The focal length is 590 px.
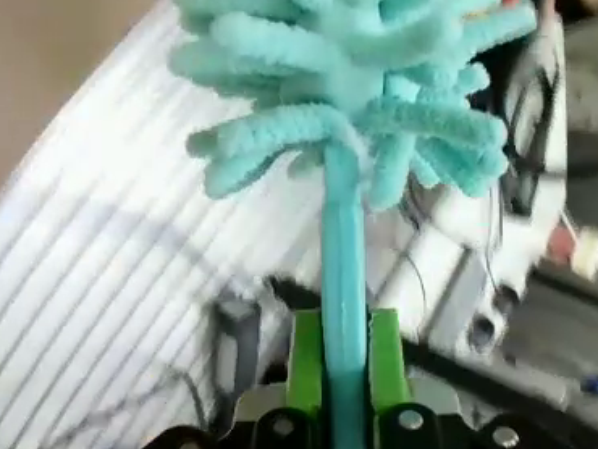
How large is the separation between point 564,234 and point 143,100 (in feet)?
3.10

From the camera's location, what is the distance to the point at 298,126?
11.4cm

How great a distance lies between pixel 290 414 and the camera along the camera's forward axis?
0.11 m

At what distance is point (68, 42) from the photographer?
25.6cm

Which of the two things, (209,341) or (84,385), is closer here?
(84,385)

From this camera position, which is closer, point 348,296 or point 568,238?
point 348,296

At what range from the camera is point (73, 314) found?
0.48 m

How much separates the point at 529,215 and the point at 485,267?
118mm

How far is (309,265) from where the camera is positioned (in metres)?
0.73

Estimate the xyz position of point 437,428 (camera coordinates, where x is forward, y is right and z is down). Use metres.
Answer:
(0.104, 0.025, 0.039)

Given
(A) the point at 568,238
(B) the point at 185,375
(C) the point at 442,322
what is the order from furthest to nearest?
1. (A) the point at 568,238
2. (C) the point at 442,322
3. (B) the point at 185,375

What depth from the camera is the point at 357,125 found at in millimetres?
119

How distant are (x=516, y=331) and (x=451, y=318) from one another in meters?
1.80

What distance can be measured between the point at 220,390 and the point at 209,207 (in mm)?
215

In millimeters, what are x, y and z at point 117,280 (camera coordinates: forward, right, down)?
(506, -162, 50)

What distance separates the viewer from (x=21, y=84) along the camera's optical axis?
0.24 meters

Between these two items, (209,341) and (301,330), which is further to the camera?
(209,341)

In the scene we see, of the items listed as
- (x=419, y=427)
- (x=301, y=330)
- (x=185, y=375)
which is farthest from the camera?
(x=185, y=375)

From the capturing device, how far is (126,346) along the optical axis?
53.6 cm

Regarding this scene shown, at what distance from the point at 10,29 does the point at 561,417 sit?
0.41 metres

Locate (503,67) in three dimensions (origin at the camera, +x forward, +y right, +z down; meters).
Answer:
(0.807, 0.299, -0.233)

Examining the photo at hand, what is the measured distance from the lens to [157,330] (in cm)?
56.0

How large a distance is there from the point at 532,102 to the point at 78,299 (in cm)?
72.7
